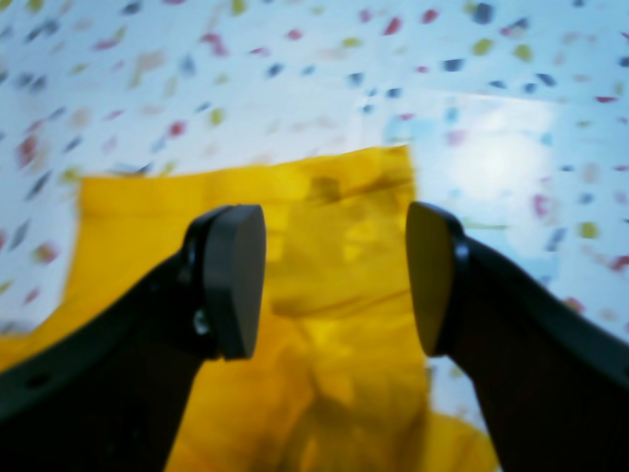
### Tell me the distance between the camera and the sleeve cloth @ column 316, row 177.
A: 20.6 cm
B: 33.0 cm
A: 20.6 cm

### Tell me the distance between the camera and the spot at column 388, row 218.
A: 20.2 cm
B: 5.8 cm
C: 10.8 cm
A: 20.2 cm

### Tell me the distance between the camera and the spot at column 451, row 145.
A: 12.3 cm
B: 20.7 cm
B: 20.7 cm

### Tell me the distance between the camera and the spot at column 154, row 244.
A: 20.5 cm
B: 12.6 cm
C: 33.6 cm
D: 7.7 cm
A: 20.5 cm

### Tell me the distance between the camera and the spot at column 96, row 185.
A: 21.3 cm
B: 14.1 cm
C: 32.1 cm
A: 21.3 cm

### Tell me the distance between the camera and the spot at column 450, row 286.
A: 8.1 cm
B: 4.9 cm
A: 8.1 cm

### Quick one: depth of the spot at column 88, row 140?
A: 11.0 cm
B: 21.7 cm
B: 21.7 cm

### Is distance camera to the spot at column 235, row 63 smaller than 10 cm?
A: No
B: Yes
A: No

